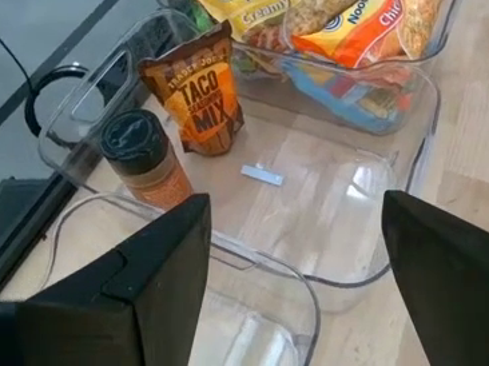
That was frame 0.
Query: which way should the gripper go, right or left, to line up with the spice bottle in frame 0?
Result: left
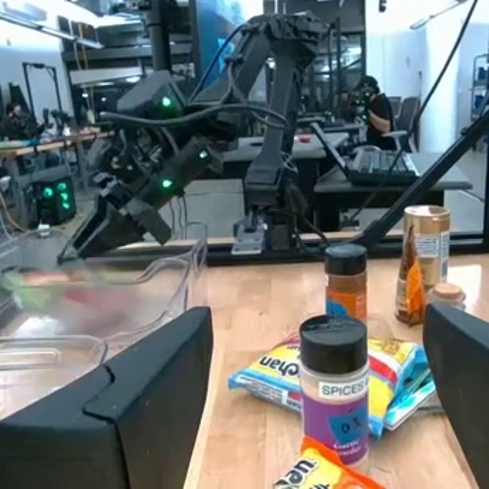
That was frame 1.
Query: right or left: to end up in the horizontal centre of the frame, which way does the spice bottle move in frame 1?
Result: left
